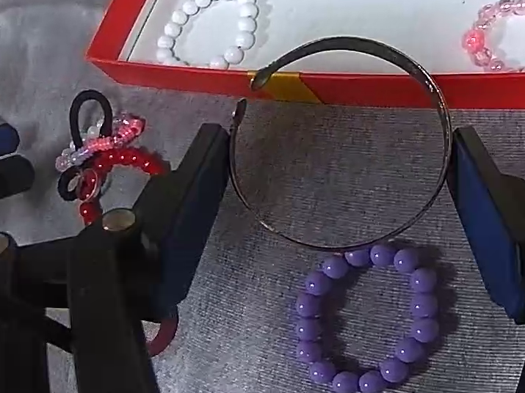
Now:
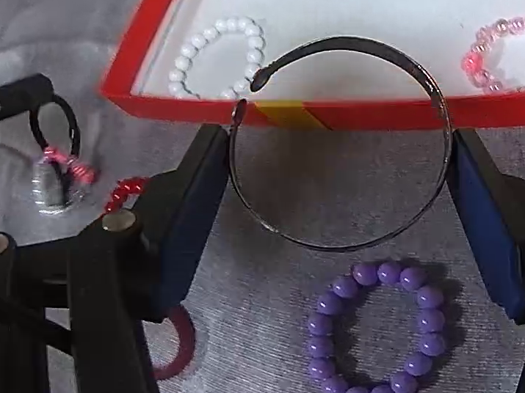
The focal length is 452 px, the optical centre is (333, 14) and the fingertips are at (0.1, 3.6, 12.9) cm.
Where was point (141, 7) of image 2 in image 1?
out of view
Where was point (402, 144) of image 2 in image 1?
[399, 121]
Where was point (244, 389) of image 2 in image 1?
[227, 372]
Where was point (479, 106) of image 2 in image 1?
[480, 86]
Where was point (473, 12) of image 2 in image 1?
out of view
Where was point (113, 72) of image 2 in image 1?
[100, 38]
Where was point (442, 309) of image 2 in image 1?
[435, 294]
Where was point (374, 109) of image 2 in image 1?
[371, 84]
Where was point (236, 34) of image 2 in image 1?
[228, 1]
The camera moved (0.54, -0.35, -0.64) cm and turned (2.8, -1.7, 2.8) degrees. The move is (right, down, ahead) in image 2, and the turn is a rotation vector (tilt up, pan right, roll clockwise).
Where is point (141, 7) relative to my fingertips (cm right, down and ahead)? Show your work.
In image 1: out of view, so can't triangulate
Depth: about 28.7 cm
Right of the camera: about -13.0 cm
Down from the camera: about -0.5 cm
Offset = (right, down, depth) - fingertips = (-13.0, -0.5, 28.7) - (0.1, 3.6, 12.9) = (-13.1, -4.1, 15.8) cm
Between the fingers? no
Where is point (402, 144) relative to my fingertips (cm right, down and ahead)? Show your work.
In image 1: (399, 121)
Lens distortion: small
Without the rotation = (399, 121) rotated by (-2.8, 1.7, -2.8) degrees = (419, 141)
Shift in x = 419 - 402 = 17 px
Pixels from centre = 419 - 333 = 86 px
Depth = (focal length * move right - pixels from centre * move ahead) / shift = (452 * 0.54 - 86 * (-0.64)) / 17 = (244.08 - (-55.04)) / 17 = 299.12 / 17 = 17.6 cm
Right of the camera: about 2.8 cm
Down from the camera: about 5.2 cm
Offset = (right, down, depth) - fingertips = (2.8, 5.2, 17.6) - (0.1, 3.6, 12.9) = (2.7, 1.6, 4.7) cm
Between the fingers? no
